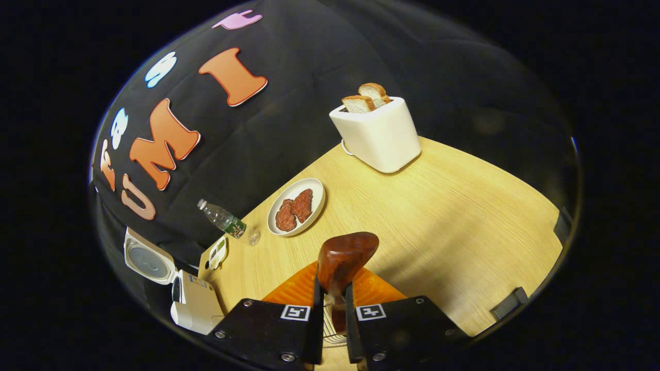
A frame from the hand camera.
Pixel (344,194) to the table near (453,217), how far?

26 cm

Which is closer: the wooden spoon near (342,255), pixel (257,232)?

the wooden spoon near (342,255)

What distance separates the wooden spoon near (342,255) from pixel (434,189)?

28 cm

